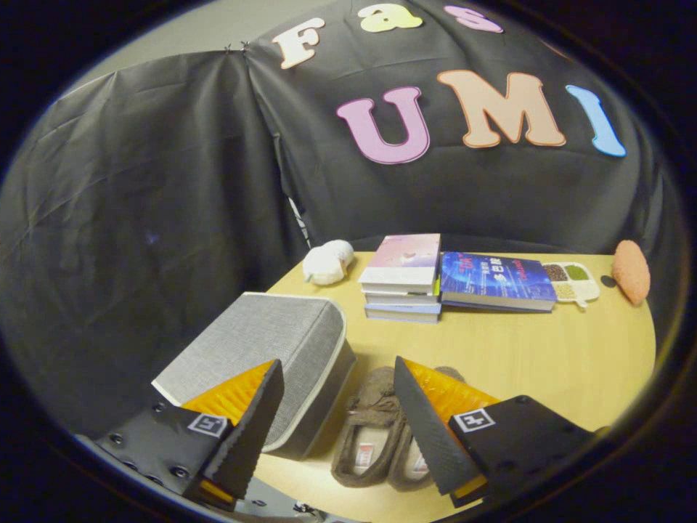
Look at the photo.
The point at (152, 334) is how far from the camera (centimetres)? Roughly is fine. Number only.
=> 51
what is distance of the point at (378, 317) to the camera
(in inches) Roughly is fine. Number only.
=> 20
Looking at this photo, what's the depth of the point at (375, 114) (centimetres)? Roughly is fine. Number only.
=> 64
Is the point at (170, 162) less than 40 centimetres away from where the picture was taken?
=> No.
